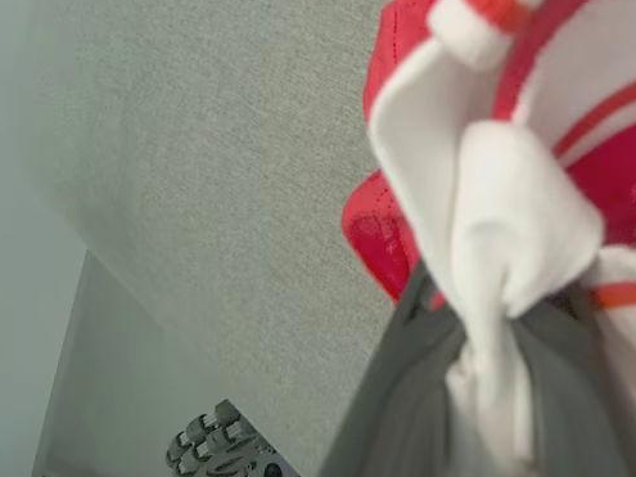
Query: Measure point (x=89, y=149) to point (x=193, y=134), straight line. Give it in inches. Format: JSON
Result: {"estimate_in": 4.2}
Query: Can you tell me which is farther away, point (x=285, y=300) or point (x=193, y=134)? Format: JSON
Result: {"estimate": "point (x=193, y=134)"}
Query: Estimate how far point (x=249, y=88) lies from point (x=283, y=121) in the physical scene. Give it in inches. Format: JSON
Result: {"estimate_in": 1.3}
